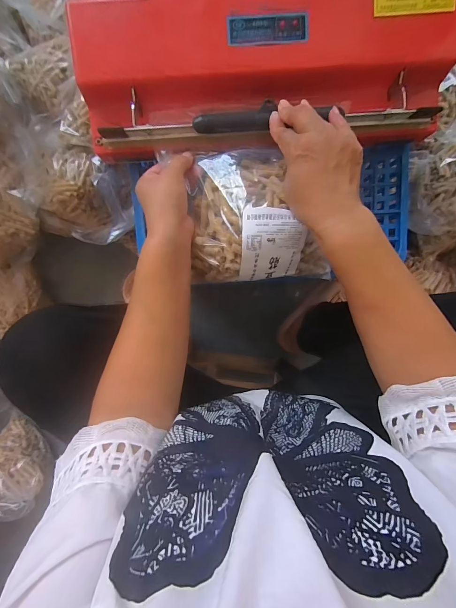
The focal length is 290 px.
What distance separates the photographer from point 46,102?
0.537 meters

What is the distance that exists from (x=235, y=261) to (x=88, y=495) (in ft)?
0.838

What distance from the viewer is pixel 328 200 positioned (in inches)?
10.85

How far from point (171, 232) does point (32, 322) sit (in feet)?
0.615

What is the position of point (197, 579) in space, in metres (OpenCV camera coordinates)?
(-0.018, 0.164, 0.172)

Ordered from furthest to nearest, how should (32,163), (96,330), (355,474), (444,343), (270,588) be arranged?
(32,163) > (96,330) > (444,343) > (355,474) > (270,588)

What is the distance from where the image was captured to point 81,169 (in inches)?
21.22

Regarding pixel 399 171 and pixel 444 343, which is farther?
pixel 399 171

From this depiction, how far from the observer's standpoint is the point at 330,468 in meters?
0.248

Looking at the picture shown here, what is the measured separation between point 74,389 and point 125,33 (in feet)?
1.371

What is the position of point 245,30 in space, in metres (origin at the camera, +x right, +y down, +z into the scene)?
(0.019, -0.295, 0.313)

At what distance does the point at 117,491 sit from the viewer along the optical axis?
0.226 metres

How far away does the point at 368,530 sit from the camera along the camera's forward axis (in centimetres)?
19.9

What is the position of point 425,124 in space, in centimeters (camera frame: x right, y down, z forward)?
(24.6, -22.3, 36.1)

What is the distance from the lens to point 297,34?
1.029ft

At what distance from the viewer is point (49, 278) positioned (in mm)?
687

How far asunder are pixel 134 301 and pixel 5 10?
69.2 centimetres

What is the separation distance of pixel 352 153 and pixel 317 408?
0.269m

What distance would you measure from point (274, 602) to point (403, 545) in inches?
3.63

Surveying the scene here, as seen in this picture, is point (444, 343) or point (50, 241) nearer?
point (444, 343)

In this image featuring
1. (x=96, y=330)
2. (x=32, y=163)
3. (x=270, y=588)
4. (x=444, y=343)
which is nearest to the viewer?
(x=270, y=588)

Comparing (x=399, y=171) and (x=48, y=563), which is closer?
(x=48, y=563)

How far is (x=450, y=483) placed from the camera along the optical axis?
0.202 meters
